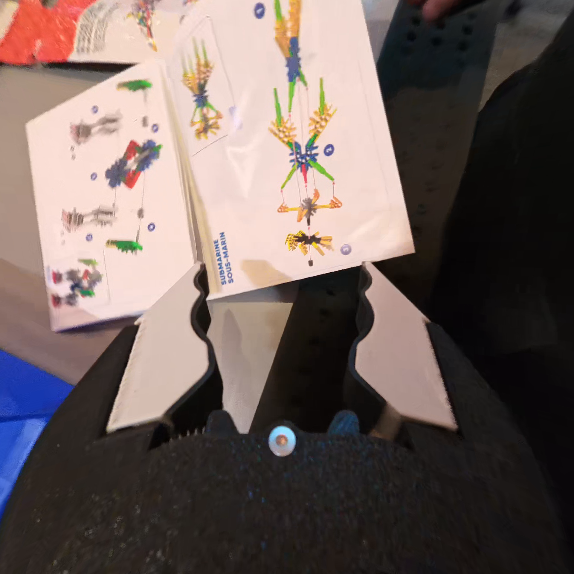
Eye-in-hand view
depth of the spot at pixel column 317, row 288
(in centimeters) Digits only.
18.1
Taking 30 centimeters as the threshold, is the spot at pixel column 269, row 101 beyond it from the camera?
No.
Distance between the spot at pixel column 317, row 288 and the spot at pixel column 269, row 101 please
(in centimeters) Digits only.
12.6
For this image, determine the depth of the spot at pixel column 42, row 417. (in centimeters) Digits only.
13.6
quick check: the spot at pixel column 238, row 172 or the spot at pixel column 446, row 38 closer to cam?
spot at pixel column 238, row 172
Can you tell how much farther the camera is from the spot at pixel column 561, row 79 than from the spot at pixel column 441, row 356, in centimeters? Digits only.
5.0
